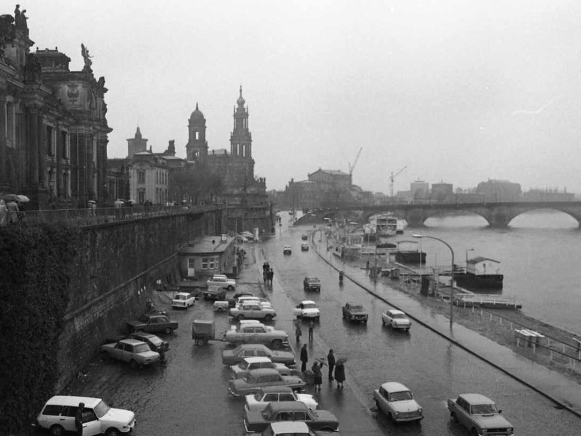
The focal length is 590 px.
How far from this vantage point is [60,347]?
2279 centimetres

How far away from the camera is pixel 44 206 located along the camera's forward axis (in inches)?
1463

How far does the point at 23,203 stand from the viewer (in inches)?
1412

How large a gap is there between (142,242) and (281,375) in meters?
21.9

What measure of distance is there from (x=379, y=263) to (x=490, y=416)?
6116 cm

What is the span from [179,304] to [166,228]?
13360mm

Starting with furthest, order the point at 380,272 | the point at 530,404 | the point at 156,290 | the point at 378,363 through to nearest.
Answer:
the point at 380,272 → the point at 156,290 → the point at 378,363 → the point at 530,404

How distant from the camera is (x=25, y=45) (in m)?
40.0

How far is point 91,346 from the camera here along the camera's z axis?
1073 inches

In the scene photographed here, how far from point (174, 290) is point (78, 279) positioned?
20939 mm

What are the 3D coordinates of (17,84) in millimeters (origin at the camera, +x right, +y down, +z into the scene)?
(-15889, -7762, 33429)

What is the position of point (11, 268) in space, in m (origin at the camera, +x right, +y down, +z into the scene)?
(-8.31, 1.50, 17.07)

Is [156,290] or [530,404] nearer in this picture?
[530,404]

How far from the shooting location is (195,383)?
23966mm

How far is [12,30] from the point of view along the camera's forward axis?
3626 cm

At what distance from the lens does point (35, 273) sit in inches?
741

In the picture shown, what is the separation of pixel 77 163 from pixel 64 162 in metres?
2.81

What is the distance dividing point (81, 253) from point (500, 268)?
215 ft

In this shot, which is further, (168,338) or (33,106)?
(33,106)

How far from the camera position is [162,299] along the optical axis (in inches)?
1684

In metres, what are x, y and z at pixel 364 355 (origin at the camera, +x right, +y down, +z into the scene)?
(3.65, 6.83, 29.38)

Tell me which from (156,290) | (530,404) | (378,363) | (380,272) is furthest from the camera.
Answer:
(380,272)

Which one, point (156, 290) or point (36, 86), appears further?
point (156, 290)
